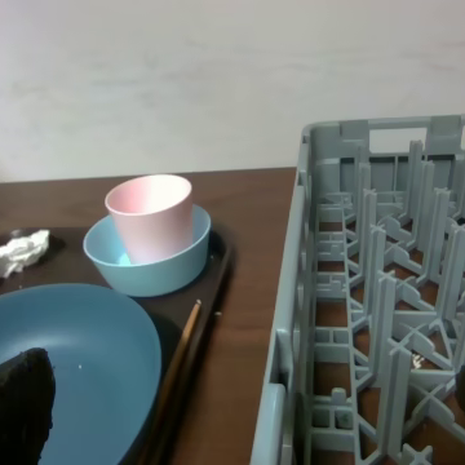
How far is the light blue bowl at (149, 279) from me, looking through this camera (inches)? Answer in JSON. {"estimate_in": 14.2}
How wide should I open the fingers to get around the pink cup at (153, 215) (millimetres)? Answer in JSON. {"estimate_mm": 67}
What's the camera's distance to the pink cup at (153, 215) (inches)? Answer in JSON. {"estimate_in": 13.3}
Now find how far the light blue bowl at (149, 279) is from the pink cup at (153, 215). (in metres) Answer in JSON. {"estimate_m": 0.059}
